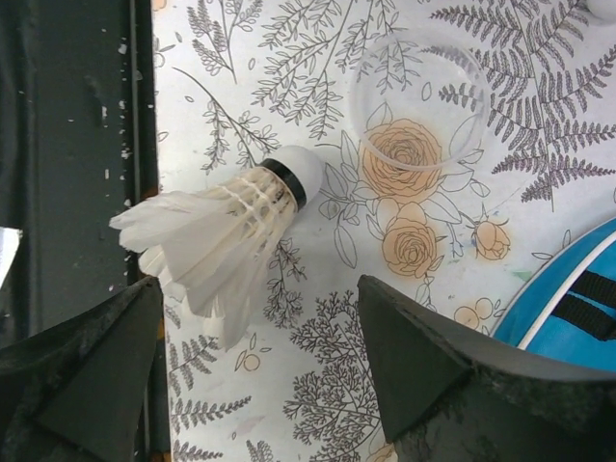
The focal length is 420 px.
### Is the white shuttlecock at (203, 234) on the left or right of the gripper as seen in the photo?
Left

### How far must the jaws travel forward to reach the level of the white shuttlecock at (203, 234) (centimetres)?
Approximately 0.8 centimetres

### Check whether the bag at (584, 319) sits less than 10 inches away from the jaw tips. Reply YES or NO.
YES

